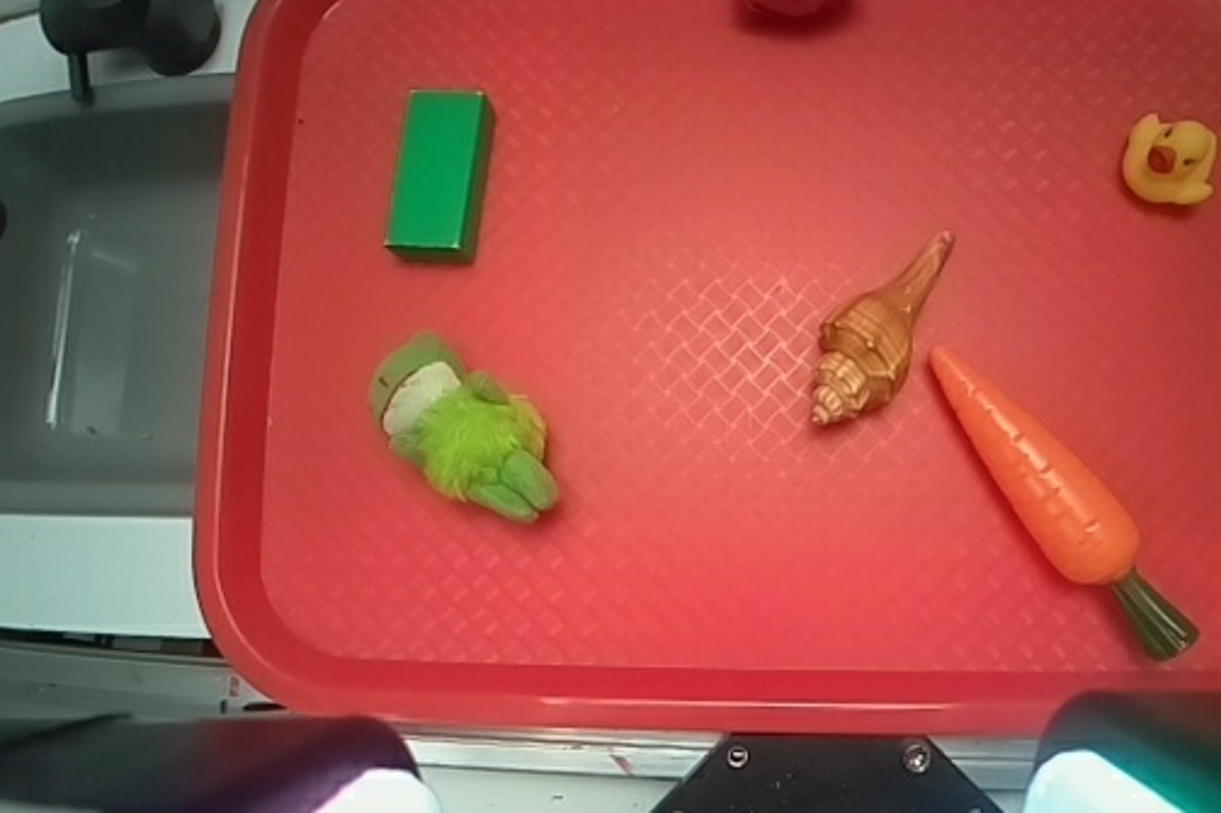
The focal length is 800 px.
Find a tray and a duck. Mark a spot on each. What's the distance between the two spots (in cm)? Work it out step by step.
Tray: pixel (768, 639), depth: about 27.1 cm
Duck: pixel (1166, 161), depth: about 27.5 cm
Difference in the image plane: about 22.1 cm
Depth difference = 27.5 - 27.1 = 0.4 cm
Distance = sqrt(difference in the image plane^2 + depth difference^2) = sqrt(22.1^2 + 0.4^2) = 22.1 cm
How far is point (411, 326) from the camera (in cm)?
28.9
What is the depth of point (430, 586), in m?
0.279
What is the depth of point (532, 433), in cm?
26.6
